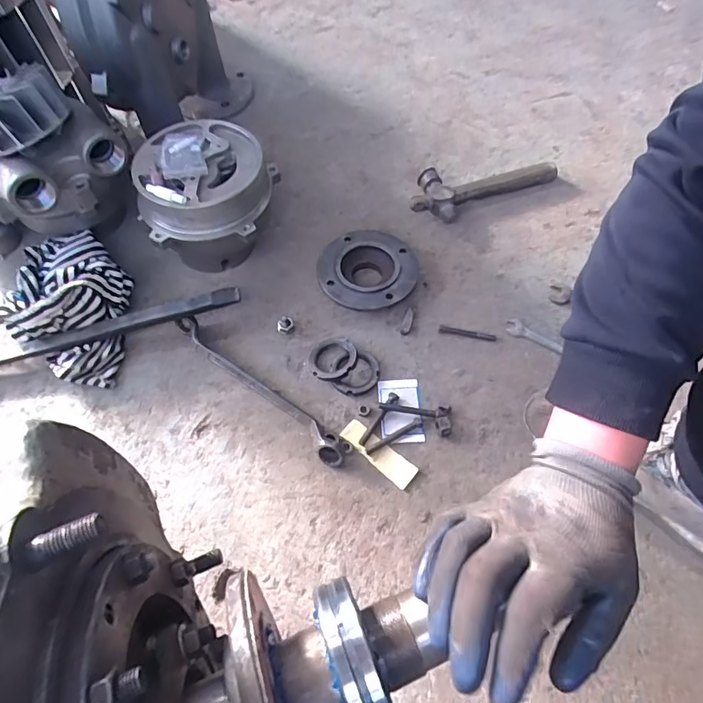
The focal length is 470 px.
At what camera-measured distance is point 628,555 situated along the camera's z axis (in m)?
0.29

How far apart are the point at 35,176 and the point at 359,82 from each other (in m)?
0.67

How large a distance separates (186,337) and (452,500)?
1.459ft

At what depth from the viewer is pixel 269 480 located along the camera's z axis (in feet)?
1.98

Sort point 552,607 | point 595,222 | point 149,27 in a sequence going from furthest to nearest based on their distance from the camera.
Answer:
point 595,222 > point 149,27 > point 552,607

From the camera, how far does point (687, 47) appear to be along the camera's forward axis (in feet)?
3.59

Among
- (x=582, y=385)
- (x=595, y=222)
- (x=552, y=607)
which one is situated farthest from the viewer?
(x=595, y=222)

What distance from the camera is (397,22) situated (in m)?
1.12

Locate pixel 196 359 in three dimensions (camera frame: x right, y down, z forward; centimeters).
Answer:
(-22.7, 1.1, 69.5)

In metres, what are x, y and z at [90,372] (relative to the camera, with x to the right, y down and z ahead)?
(-0.375, 0.031, 0.681)

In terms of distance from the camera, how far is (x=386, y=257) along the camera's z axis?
29.23 inches

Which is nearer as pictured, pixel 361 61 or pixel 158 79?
pixel 158 79

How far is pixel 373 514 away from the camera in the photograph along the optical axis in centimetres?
58.3

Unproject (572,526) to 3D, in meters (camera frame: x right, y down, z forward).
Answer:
(0.138, 0.109, 0.295)

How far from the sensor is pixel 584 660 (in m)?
0.28

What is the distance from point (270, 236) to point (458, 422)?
448 mm

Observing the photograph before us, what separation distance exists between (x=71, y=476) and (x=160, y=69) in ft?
2.27

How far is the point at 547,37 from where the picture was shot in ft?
3.62

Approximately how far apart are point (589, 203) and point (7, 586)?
0.92 m

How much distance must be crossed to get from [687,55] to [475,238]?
797mm

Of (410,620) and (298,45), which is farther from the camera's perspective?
(298,45)

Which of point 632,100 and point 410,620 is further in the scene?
point 632,100

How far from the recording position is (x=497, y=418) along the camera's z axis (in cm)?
64.2
